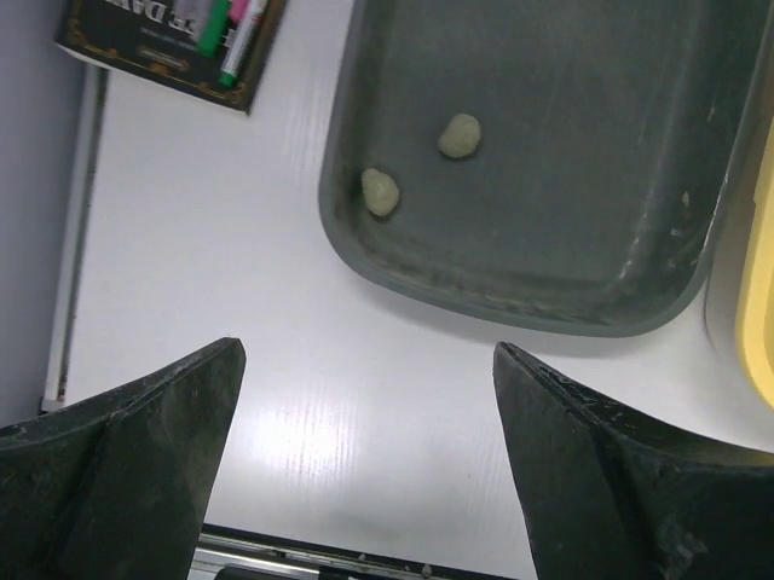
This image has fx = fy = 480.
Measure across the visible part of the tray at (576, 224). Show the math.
Physical size ≈ 26.6 cm
Opposite edges: (323, 167), (738, 167)
Size in pixels = 738 − 323 = 415 px
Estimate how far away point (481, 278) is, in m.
0.361
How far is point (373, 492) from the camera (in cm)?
37.4
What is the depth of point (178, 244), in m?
0.370
